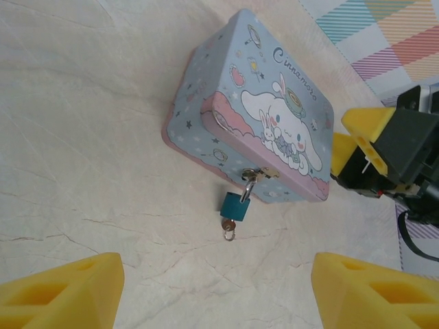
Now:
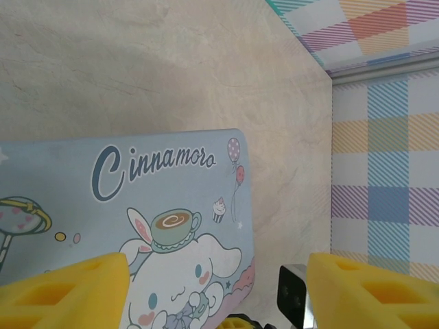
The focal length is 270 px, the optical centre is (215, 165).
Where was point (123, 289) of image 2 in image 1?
on the gripper
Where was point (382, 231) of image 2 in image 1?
out of view
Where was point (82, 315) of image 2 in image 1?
on the gripper
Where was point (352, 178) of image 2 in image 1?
hidden
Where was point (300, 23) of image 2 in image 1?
[349, 51]
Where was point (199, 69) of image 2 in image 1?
hidden
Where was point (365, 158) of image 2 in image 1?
hidden
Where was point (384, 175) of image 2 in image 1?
out of view
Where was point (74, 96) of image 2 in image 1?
[211, 31]
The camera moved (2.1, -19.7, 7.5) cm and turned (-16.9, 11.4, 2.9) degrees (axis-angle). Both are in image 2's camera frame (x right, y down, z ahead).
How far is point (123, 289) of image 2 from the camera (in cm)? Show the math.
Same point in image 1: it moves with the camera, so can't triangulate
Depth by eye ≈ 8.8 cm
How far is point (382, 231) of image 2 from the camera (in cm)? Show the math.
Same point in image 1: out of view, so can't triangulate
Depth by eye ≈ 67.0 cm
